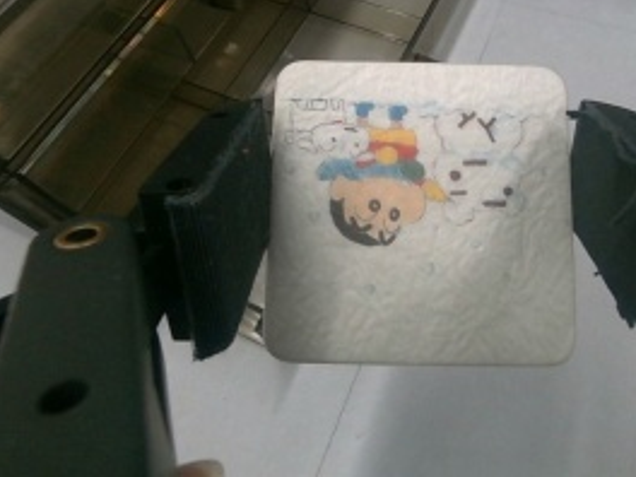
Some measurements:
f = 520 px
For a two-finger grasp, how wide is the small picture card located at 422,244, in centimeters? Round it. 5 cm.
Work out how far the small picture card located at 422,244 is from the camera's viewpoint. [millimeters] 84 mm.
